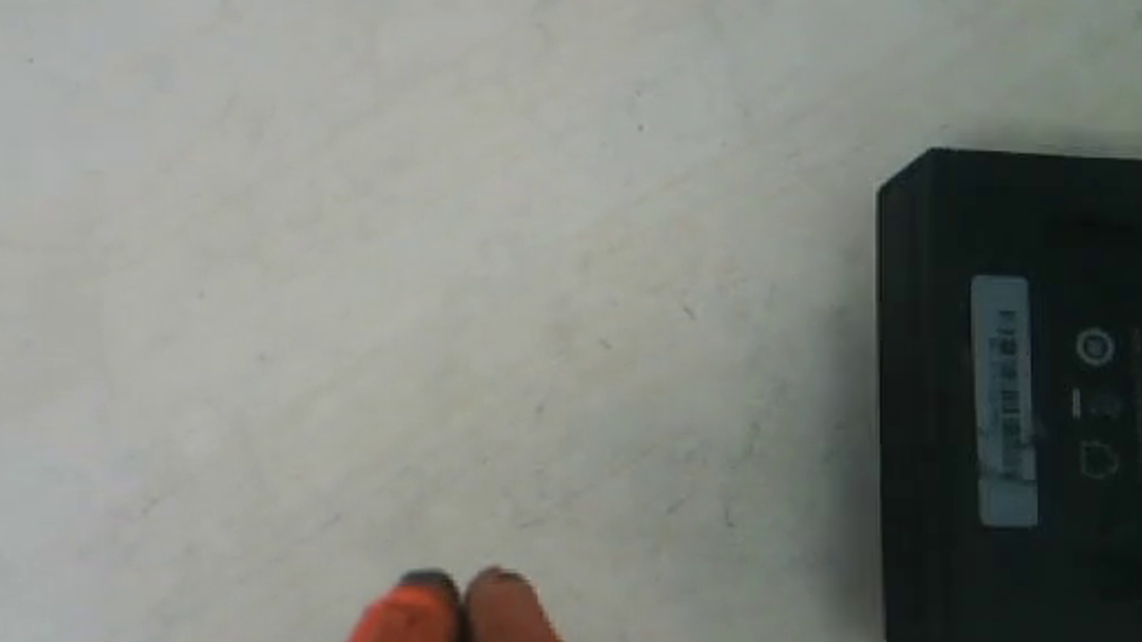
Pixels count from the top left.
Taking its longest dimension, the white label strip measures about 3.9 centimetres.
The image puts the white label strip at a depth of 17.2 centimetres.
